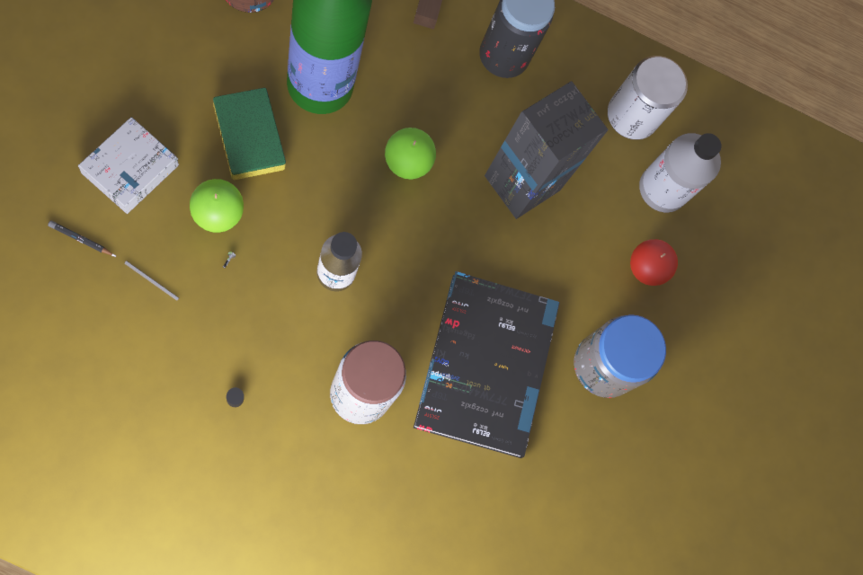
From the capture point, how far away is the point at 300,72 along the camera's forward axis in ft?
4.394

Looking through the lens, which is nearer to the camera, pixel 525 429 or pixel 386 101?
pixel 525 429

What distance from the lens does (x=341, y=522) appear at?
4.269 ft

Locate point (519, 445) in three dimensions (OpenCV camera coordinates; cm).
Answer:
(10.7, 19.3, 134.1)

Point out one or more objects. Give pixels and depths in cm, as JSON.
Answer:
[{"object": "sponge", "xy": [249, 133], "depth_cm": 138.3}, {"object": "can", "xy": [647, 97], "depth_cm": 139.1}]

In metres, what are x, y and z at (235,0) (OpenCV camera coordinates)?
(-0.256, -0.374, 1.427)

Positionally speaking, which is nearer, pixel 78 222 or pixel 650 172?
pixel 78 222

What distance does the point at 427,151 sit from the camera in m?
1.382

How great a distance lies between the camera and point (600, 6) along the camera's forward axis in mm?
2455

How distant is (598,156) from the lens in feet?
4.858

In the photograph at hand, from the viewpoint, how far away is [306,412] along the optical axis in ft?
4.358

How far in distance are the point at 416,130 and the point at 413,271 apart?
0.179 m

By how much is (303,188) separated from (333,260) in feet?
0.534

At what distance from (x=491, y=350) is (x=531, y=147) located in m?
0.261

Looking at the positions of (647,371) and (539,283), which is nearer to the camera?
(647,371)

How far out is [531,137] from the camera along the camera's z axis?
126.4 cm

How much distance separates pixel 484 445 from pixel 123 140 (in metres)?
0.580

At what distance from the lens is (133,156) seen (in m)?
1.346
